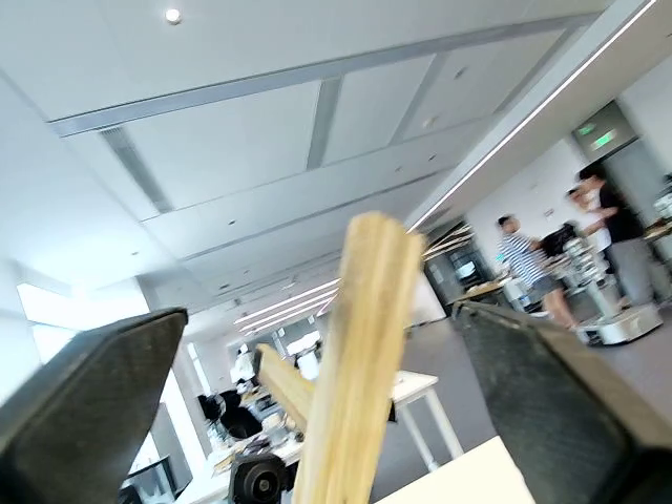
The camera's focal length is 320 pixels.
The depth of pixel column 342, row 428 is 0.08 m.
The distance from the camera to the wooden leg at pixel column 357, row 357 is 0.08 m.
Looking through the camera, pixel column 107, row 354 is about 0.07 m away.
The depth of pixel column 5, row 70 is 1.18 m.
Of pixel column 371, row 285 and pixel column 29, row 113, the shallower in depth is pixel column 371, row 285.
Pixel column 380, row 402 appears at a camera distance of 0.08 m.
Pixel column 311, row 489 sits 0.08 m from the camera.
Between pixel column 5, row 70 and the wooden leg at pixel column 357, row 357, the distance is 1.86 m.
